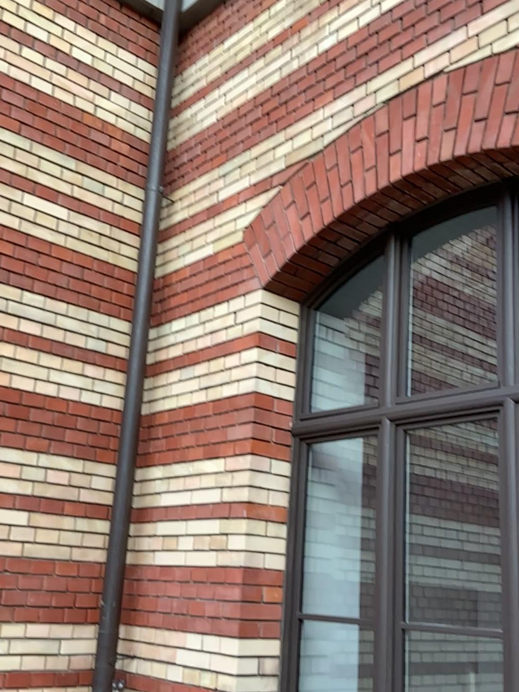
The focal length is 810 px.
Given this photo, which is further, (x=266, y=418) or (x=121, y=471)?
(x=121, y=471)

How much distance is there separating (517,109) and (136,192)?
2.31m

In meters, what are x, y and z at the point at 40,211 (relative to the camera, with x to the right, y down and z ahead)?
(-1.10, -0.68, 4.14)

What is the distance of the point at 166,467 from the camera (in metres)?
3.90

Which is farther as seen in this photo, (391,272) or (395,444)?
(391,272)

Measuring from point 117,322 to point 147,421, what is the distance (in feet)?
1.87

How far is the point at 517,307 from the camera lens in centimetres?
294

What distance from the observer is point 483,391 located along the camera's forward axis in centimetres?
302

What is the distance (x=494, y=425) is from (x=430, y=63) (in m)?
1.44

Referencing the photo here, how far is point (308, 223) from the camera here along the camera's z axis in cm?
358

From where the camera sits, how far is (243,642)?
131 inches

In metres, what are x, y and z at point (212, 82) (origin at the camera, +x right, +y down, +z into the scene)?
(-0.26, -1.45, 4.53)

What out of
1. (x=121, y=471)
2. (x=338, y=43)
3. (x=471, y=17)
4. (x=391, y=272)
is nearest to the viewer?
(x=471, y=17)

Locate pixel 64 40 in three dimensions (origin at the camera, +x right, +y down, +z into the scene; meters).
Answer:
(-1.04, -1.62, 4.39)

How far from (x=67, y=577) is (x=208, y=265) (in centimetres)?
167

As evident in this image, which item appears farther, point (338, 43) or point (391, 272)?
point (338, 43)

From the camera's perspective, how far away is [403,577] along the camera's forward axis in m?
3.18

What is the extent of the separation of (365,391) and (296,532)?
2.47ft

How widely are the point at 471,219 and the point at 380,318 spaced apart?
1.83 ft

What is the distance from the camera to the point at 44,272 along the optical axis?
410cm

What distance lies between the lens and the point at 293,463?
367 centimetres

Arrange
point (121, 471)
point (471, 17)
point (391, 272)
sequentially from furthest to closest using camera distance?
point (121, 471)
point (391, 272)
point (471, 17)

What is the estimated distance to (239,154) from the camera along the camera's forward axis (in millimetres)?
4135
